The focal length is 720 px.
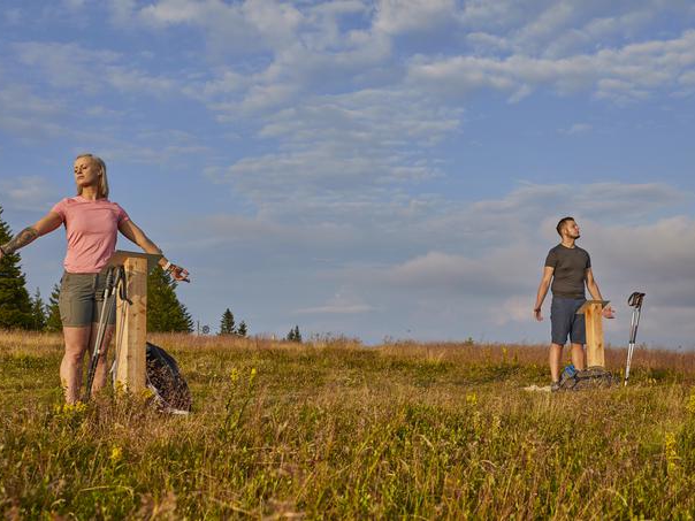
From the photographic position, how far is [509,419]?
259 inches

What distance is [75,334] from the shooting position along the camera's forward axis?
642 cm

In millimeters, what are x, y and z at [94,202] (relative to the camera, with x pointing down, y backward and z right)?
(-533, -6626, -2341)

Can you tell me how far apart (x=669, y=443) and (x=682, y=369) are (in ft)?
43.3

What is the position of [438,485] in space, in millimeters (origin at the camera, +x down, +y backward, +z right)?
(1331, -4241, 539)

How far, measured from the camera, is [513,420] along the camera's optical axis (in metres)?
6.59

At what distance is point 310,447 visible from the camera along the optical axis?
15.3 ft

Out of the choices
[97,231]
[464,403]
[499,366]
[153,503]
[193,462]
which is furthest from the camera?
[499,366]

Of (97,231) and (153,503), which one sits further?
(97,231)

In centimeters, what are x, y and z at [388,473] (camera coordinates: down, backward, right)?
(126, -425, 24)

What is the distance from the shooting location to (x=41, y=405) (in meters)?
5.88

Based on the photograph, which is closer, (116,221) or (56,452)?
(56,452)

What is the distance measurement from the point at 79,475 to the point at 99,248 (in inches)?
115

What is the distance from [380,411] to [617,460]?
1961 mm

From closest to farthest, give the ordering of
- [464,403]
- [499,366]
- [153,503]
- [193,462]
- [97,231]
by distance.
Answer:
[153,503], [193,462], [97,231], [464,403], [499,366]

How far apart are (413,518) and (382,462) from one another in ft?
2.02

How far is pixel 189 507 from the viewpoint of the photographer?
11.7 feet

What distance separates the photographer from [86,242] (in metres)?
6.50

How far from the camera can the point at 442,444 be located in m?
5.05

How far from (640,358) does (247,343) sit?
9.99 m

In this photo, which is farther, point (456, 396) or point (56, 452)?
point (456, 396)

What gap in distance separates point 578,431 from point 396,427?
5.71 feet

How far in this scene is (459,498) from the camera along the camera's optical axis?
3.88m
